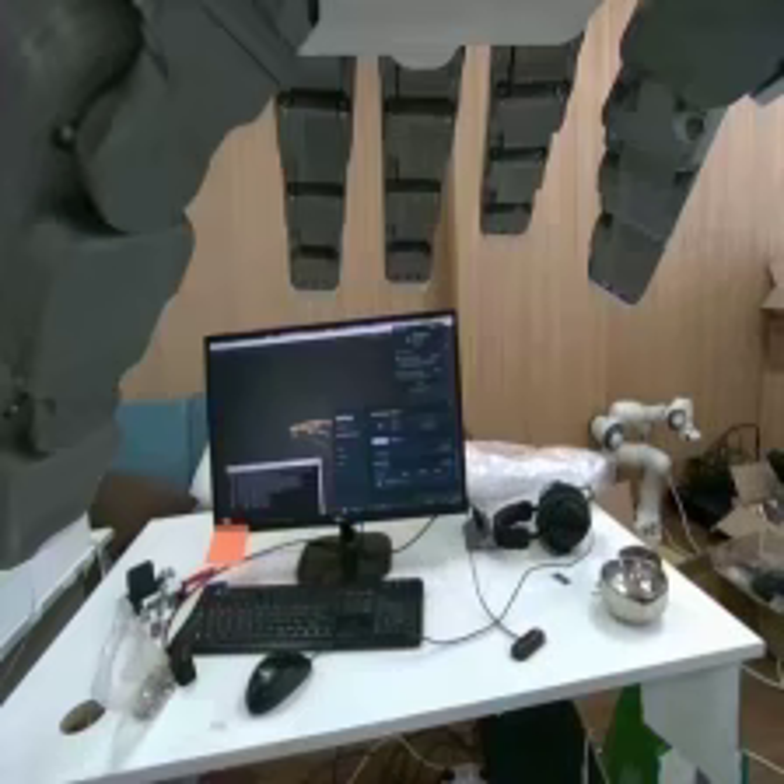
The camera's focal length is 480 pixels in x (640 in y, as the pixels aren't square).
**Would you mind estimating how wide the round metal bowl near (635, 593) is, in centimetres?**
10.3 centimetres

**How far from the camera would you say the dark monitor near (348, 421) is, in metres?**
1.022 metres

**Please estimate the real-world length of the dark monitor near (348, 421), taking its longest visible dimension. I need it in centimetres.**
53.1 centimetres

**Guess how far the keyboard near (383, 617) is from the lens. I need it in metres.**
0.854 metres

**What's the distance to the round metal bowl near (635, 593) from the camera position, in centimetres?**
80.6 centimetres

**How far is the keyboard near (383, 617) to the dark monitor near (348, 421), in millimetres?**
316 millimetres

